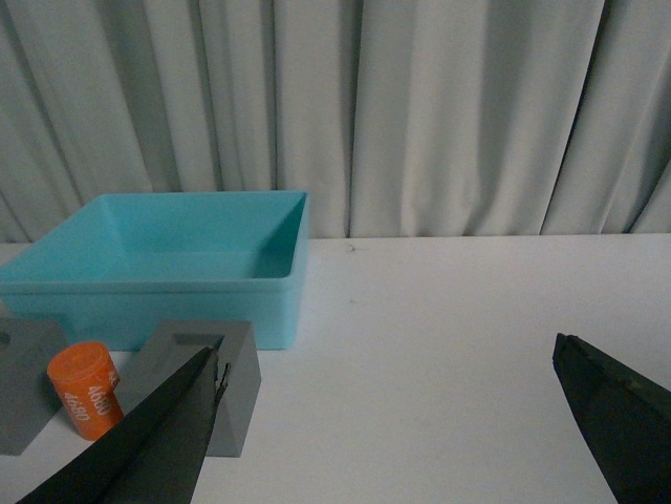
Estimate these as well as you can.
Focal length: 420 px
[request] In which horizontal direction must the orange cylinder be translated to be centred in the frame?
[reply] right
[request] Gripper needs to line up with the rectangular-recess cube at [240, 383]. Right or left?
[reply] left
